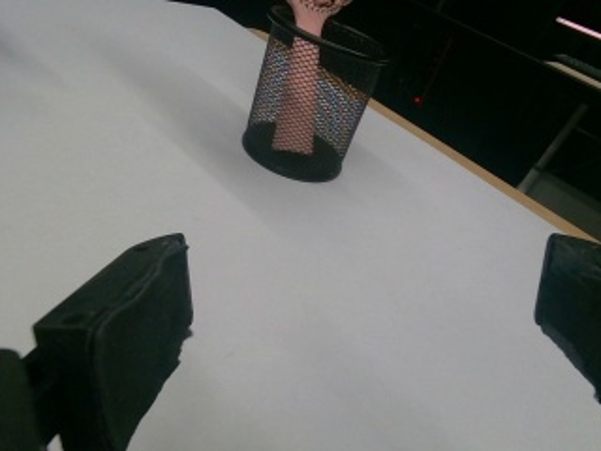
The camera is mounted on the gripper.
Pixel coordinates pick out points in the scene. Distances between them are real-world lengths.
How far is the spot at <134, 222> located from the spot at <91, 173>?
Around 4.8 cm
closer to camera: the cup or the spot at <434, 346>? Don't guess: give "absent" if it isn't shown.
The spot at <434, 346>
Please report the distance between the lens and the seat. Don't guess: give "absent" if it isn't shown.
absent
